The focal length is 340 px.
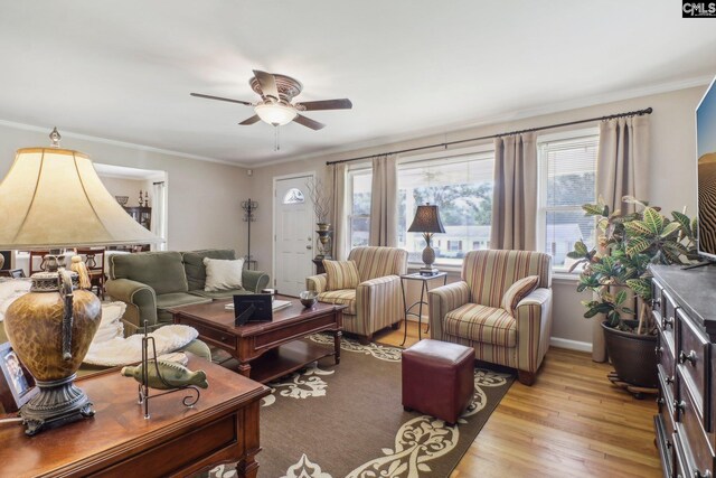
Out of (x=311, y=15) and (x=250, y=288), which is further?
(x=250, y=288)

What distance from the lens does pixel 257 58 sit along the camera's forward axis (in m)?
2.51

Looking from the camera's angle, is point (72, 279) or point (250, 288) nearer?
point (72, 279)

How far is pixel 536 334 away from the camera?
2.53 metres

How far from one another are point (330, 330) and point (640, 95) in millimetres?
3428

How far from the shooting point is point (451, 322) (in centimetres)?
285

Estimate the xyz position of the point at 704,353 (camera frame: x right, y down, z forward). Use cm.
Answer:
(89, 29, 88)

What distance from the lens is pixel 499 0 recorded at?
1895 mm

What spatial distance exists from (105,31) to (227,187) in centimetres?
411

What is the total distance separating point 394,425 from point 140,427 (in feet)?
4.96

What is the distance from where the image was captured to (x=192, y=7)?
76.6 inches

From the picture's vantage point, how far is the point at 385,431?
1985 mm

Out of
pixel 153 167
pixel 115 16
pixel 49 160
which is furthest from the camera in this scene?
pixel 153 167

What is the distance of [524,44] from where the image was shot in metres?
2.32

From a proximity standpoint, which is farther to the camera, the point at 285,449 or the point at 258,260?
the point at 258,260

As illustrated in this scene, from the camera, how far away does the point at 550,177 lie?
3572 millimetres

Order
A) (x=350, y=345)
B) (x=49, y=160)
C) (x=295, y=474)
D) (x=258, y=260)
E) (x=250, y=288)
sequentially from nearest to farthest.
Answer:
(x=49, y=160)
(x=295, y=474)
(x=350, y=345)
(x=250, y=288)
(x=258, y=260)

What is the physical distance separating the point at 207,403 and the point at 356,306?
2.47 meters

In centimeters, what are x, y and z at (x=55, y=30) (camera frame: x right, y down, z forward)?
(-192, -132, 218)

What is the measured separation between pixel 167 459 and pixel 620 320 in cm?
304

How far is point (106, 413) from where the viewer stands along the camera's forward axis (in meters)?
0.98

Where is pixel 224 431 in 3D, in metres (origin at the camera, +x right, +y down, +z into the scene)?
(-0.41, 0.60, 1.06)

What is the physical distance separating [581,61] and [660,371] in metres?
2.16
